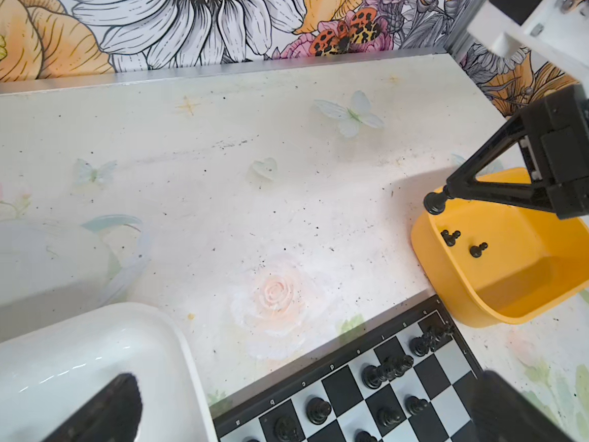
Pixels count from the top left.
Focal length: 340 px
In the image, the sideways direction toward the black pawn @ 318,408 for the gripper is right.
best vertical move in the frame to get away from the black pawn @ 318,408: up
